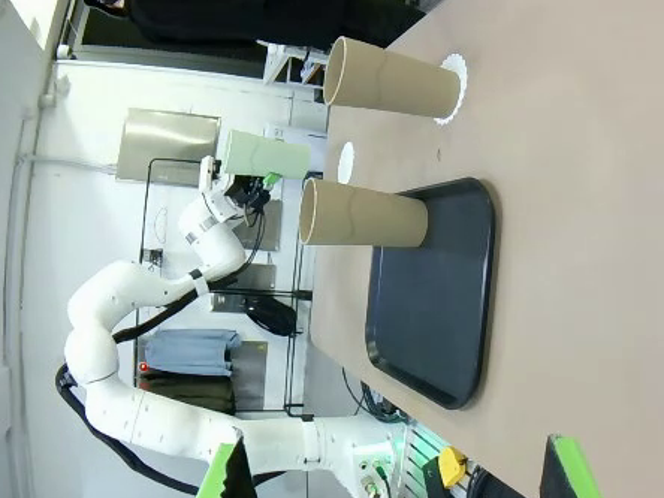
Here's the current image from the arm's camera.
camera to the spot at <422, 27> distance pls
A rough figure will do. 79 cm.
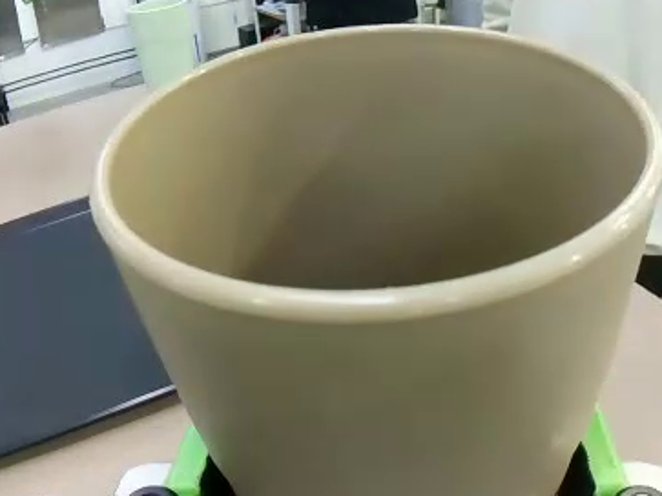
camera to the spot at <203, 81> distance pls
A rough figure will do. 11 cm.
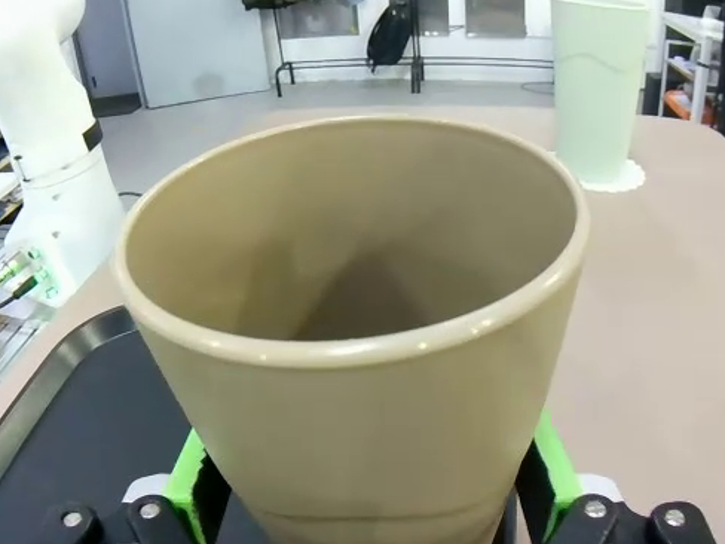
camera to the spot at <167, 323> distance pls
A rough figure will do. 7 cm.
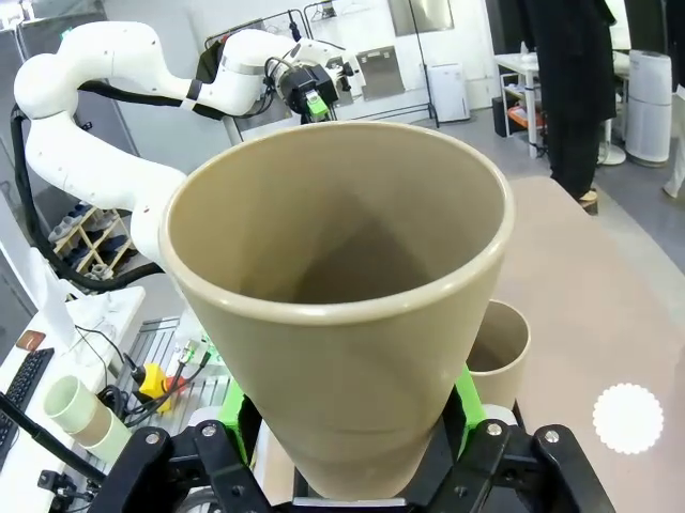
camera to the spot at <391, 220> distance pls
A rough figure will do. 13 cm.
